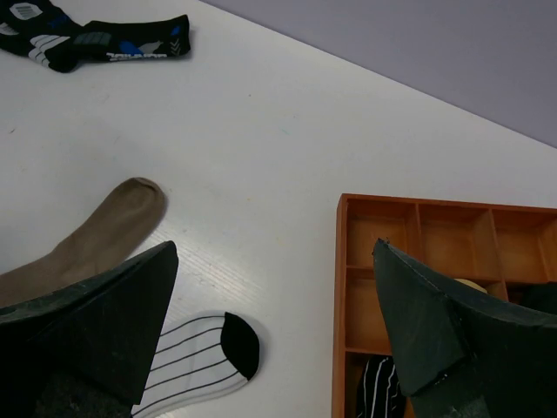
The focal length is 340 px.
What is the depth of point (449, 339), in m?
0.08
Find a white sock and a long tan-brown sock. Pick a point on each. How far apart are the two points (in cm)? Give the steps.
White sock: pixel (205, 357), depth ≈ 37.4 cm
Long tan-brown sock: pixel (130, 212), depth ≈ 44.4 cm
Gap in the image plane ≈ 19.4 cm
Depth gap = 44.4 − 37.4 = 7.0 cm
Straight-line distance = √(gap in the image plane² + depth gap²) = √(19.4² + 7.0²) = 20.6 cm
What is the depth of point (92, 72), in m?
0.56
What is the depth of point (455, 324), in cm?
7.6
